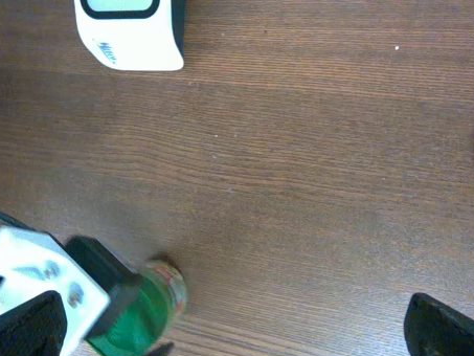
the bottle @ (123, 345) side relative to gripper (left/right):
left
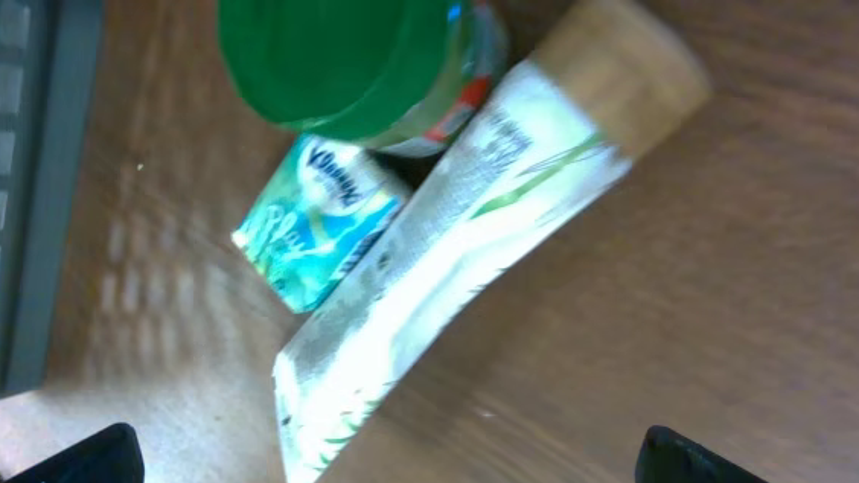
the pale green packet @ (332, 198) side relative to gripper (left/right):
left
